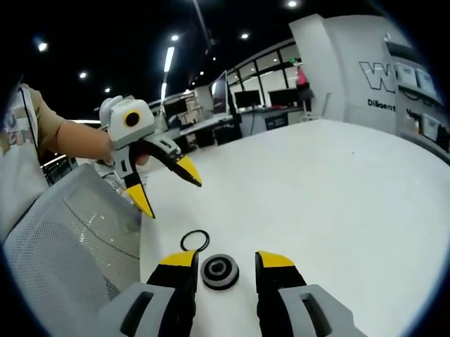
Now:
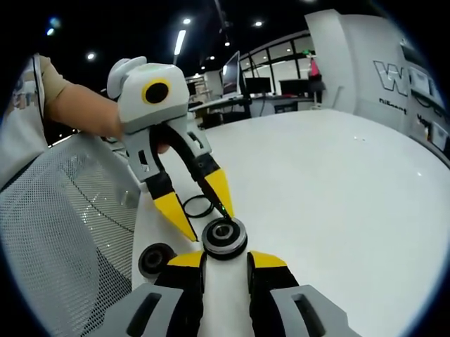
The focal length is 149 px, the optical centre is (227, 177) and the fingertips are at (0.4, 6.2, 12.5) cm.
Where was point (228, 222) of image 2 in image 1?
[222, 259]
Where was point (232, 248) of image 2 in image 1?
[226, 282]
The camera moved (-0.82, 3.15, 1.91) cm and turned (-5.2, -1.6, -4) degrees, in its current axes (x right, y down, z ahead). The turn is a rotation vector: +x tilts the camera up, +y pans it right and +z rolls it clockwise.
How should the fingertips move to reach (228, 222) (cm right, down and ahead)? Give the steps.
In image 1: (222, 259)
Lens distortion: too large to triangulate
Depth ≈ 13.5 cm
Right of the camera = (x - centre x) · depth / focal length = (228 - 227) · 13.5 / 149 = 0.1 cm
Down from the camera = (y - centre y) · depth / focal length = (222 - 177) · 13.5 / 149 = 4.1 cm
From the fingertips = (right, down, depth) - fingertips = (0.1, 4.1, 13.5) - (0.4, 6.2, 12.5) = (-0.3, -2.1, 1.0) cm
Between the fingers? no
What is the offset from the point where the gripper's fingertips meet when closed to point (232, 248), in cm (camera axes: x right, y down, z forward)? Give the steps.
In image 1: (226, 282)
Lens distortion: too large to triangulate
Depth ≈ 11.6 cm
Right of the camera ≈ 0.4 cm
Down from the camera ≈ 6.0 cm
From the fingertips = (right, down, depth) - fingertips = (0.4, 6.0, 11.6) - (0.4, 6.2, 12.5) = (0.0, -0.2, -0.9) cm
Between the fingers? yes
